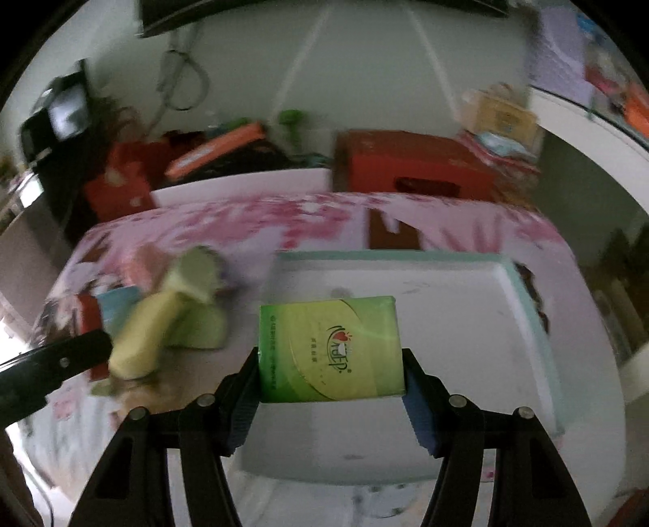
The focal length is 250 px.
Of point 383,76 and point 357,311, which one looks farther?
point 383,76

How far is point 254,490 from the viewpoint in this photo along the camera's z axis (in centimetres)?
14.6

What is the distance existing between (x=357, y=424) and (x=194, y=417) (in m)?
0.155

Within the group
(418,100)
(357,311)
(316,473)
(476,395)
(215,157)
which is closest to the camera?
(357,311)

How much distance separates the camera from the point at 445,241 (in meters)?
0.322

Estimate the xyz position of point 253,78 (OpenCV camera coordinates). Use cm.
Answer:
(-20.8, -57.4, 48.5)

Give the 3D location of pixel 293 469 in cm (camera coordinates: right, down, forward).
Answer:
(-2.9, 14.7, 16.0)

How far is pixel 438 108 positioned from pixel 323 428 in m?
0.778

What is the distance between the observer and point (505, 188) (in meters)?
0.492

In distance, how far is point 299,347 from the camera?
10.1 centimetres

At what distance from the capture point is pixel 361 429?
0.593 feet

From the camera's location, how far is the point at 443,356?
0.711 feet

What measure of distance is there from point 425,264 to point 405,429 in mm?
186

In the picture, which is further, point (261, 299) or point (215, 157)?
point (215, 157)

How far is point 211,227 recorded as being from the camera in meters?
0.373

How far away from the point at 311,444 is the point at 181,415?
0.144 m

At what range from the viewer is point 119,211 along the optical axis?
48.0 centimetres
